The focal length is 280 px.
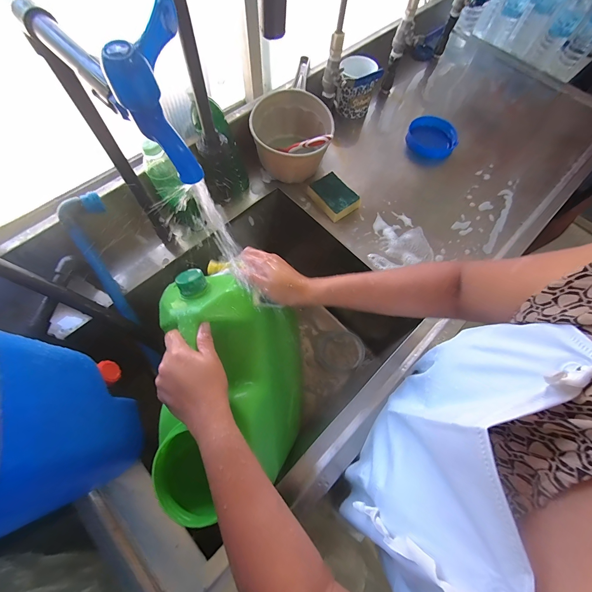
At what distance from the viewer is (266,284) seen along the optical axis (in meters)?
0.39

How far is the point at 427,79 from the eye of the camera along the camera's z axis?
3.043 feet

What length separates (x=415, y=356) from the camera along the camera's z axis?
503 mm

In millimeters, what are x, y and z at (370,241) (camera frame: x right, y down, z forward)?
(156, -114, 593)

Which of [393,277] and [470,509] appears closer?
[470,509]

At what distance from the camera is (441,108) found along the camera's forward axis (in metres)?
1.00

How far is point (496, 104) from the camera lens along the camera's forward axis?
931 mm

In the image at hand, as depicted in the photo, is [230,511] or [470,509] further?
[230,511]

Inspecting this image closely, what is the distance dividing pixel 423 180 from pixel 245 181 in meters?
0.42

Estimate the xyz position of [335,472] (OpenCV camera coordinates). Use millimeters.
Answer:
(62, 276, 443)

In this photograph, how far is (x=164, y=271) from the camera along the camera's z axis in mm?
562

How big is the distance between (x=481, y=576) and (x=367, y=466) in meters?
0.19

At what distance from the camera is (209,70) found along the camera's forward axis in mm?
659

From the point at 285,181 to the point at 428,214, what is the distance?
0.33 meters

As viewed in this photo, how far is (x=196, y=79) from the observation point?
15.48 inches

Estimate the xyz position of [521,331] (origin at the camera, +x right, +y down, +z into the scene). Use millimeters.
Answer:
(187, 29, 234)

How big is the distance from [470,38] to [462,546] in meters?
1.33

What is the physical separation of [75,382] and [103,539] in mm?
263

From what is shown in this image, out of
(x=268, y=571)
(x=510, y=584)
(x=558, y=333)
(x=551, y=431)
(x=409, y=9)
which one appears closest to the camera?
(x=510, y=584)

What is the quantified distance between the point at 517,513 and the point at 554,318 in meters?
0.14

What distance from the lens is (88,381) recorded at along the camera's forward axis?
0.33m

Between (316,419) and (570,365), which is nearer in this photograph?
(570,365)

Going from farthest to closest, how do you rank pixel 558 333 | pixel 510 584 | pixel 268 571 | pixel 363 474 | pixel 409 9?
pixel 409 9
pixel 363 474
pixel 268 571
pixel 558 333
pixel 510 584
